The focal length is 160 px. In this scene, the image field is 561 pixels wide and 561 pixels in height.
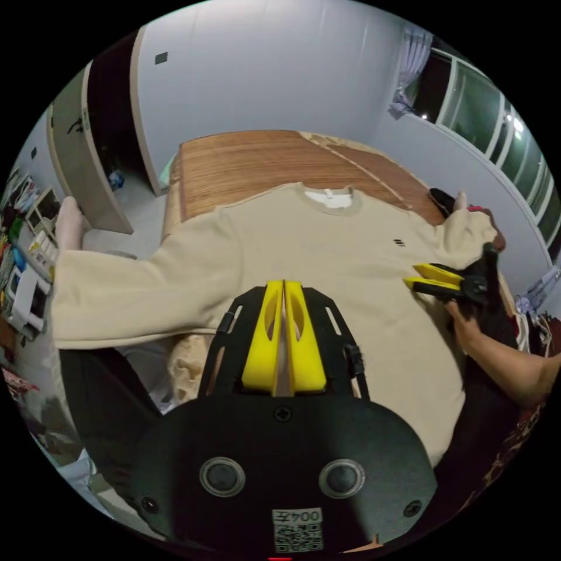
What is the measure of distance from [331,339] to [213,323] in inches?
7.40

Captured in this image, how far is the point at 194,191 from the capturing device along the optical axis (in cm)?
38.6

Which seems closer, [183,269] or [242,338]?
[242,338]

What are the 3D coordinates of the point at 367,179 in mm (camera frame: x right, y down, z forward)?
(381, -481, 587)

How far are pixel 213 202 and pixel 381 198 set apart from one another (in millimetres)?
581

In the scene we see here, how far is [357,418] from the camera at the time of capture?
0.04 m

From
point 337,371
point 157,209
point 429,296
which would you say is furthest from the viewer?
point 157,209

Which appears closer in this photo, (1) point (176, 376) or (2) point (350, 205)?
(1) point (176, 376)

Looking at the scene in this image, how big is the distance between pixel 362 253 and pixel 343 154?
0.84m

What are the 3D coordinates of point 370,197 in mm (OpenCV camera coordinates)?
(305, -310, 476)

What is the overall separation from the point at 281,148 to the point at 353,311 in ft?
2.81

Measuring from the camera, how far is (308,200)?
400 millimetres

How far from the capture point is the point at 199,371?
0.651 ft

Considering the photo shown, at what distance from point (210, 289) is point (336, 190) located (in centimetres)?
47.5

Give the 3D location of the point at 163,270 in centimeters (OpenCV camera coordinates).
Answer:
(-22.7, -3.0, 26.5)

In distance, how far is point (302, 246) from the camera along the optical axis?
318mm

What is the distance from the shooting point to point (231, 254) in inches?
11.00

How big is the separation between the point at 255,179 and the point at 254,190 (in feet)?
0.27

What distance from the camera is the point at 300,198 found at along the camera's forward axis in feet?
1.30

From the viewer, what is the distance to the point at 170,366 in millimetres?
219

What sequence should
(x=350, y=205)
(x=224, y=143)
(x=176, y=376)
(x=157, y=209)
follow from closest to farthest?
(x=176, y=376) → (x=350, y=205) → (x=224, y=143) → (x=157, y=209)

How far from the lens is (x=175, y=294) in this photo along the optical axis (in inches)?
8.55

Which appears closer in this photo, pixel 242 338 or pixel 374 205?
pixel 242 338
